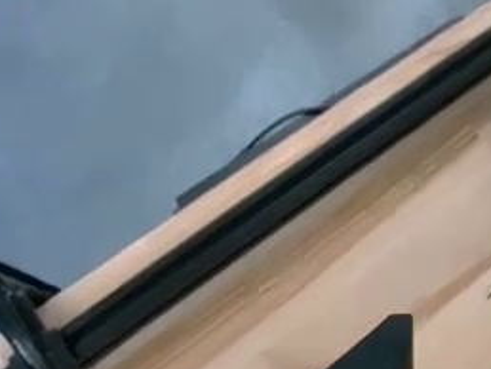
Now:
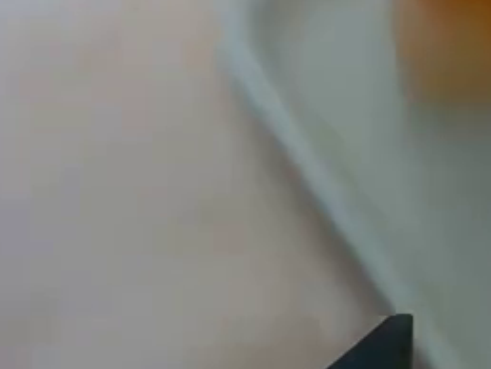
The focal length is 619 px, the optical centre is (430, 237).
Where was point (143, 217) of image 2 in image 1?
out of view
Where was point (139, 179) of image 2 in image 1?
out of view
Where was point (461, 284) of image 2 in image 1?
out of view
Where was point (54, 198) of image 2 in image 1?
out of view
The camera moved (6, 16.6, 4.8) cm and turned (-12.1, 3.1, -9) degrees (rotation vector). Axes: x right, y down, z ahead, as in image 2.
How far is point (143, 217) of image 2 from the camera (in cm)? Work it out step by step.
In image 1: out of view, so can't triangulate
Estimated depth ≈ 27.3 cm
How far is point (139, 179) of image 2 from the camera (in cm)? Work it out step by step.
In image 1: out of view, so can't triangulate
Estimated depth ≈ 27.5 cm
